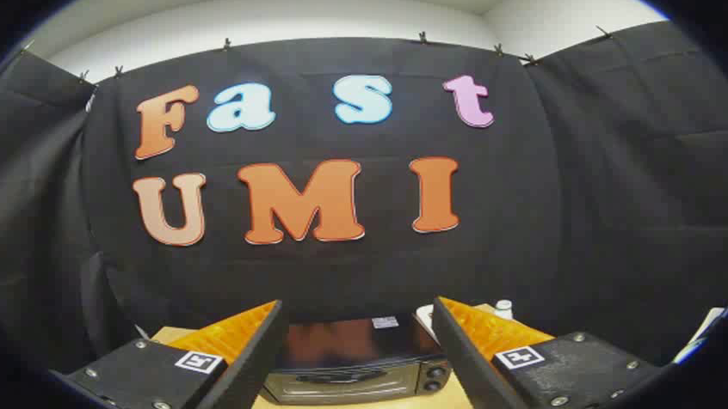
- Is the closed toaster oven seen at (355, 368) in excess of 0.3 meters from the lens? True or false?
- True.
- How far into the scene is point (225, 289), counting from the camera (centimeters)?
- 84.1 centimeters.
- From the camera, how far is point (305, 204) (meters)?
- 0.870 meters.
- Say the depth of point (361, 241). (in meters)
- 0.900 meters.
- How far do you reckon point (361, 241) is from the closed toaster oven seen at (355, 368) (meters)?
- 0.516 meters.
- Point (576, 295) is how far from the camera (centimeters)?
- 90.3 centimeters.
